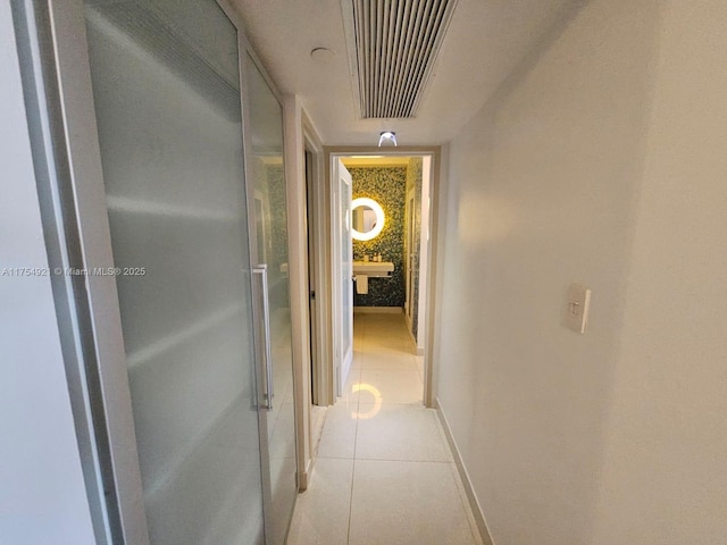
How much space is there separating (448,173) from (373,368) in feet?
6.83

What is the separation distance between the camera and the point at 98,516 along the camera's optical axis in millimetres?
458

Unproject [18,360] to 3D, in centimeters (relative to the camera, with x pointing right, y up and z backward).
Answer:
(-46, -12, -40)

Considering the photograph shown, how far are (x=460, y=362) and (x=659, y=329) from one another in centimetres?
136

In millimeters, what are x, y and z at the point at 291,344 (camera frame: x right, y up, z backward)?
(-372, -372, -1521)

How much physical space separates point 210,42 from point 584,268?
1153 mm

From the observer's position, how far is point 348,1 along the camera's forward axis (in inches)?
32.4

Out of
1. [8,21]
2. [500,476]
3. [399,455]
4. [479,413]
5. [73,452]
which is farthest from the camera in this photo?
[399,455]

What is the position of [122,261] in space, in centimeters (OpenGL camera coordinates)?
(-40, 2, -49)

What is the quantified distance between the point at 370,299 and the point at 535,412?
402 centimetres

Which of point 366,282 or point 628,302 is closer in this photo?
point 628,302

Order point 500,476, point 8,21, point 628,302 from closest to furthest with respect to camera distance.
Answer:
point 8,21, point 628,302, point 500,476

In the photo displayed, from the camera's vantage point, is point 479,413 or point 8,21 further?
point 479,413

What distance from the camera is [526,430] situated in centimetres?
108

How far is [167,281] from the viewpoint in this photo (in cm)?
62

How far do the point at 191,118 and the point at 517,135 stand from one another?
1.15 m

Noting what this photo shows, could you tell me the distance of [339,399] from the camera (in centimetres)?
260

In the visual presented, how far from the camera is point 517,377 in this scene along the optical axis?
45.4 inches

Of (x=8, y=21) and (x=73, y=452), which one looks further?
(x=73, y=452)

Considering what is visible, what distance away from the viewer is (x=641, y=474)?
635 mm

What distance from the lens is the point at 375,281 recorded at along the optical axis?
497cm

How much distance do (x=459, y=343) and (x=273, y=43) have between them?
1.80 metres

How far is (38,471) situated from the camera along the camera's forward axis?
1.38ft
